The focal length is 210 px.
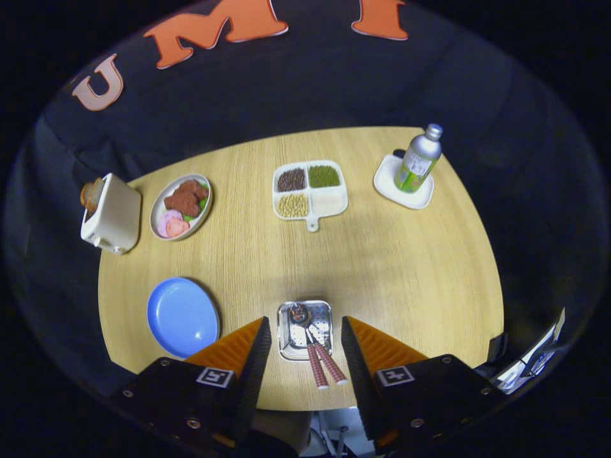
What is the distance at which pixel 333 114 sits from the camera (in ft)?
1.840

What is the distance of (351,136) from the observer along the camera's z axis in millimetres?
532

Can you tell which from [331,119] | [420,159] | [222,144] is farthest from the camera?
[222,144]

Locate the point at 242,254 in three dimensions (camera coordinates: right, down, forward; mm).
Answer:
(-127, 57, 405)

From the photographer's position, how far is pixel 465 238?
35.4 centimetres

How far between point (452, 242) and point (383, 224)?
16.1 cm

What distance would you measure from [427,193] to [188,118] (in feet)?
2.381

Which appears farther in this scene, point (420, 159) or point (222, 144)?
point (222, 144)

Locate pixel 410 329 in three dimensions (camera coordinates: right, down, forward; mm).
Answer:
(186, 202, 294)

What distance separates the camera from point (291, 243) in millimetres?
403

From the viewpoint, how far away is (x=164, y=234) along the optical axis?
0.436 metres

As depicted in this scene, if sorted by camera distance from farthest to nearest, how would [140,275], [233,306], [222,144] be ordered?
[222,144] > [140,275] > [233,306]

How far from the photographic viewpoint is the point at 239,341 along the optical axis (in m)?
0.103

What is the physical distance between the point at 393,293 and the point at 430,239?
0.147 m

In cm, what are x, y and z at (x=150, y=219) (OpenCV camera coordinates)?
(-41.3, -3.4, 44.6)

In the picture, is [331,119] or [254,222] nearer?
[254,222]

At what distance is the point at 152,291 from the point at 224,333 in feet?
0.638

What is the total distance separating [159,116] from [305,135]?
501 mm

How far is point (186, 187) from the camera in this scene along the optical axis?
0.475 meters

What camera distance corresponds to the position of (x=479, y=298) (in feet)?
0.949

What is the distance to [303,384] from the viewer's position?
0.895 ft

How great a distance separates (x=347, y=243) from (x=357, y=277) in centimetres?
7.7

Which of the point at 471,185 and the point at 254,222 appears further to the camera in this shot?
the point at 471,185
